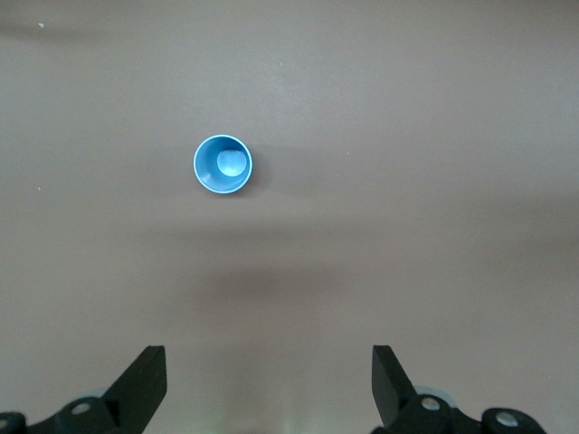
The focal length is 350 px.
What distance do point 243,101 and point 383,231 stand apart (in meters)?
0.318

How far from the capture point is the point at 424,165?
0.589 metres

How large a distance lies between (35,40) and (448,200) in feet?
2.281

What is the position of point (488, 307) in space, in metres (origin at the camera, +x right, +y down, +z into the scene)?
(0.370, 0.164, 0.654)

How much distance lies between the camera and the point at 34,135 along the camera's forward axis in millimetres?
544

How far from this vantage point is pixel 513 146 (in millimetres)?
590

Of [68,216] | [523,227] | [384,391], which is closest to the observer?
[384,391]

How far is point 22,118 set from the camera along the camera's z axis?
1.764 feet

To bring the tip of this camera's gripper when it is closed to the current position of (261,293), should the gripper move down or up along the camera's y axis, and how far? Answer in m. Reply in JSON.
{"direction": "down", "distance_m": 0.066}

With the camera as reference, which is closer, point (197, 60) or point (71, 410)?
point (71, 410)

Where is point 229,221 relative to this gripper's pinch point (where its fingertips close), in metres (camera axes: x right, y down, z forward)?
(-0.096, -0.061, 0.427)

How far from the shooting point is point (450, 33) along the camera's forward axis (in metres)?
0.546

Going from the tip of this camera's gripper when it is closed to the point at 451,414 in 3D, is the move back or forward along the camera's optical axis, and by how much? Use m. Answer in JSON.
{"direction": "back", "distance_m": 0.065}

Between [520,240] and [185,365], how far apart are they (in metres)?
0.652

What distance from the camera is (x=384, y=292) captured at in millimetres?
635

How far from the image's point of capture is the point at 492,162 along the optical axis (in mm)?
594

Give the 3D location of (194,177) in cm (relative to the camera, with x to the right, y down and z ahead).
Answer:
(-16.1, -7.1, 57.3)

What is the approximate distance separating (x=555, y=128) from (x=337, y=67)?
0.386 meters

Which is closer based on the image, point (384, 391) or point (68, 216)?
point (384, 391)

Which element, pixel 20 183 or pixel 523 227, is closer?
pixel 20 183

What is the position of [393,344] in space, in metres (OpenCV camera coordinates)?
(0.190, 0.234, 0.659)

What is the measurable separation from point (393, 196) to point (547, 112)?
29.0 centimetres

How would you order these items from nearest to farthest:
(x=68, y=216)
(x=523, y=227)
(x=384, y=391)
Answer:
(x=384, y=391), (x=68, y=216), (x=523, y=227)

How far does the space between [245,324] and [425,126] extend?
462 millimetres

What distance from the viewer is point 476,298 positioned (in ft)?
2.128

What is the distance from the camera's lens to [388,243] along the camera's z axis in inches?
24.23

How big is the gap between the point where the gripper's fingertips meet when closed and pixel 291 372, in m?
0.544
